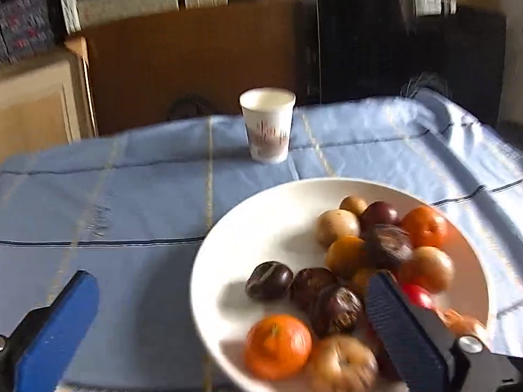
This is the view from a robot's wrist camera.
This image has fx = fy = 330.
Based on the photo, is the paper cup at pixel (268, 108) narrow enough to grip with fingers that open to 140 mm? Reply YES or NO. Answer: YES.
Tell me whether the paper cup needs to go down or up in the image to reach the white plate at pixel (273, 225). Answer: Down.
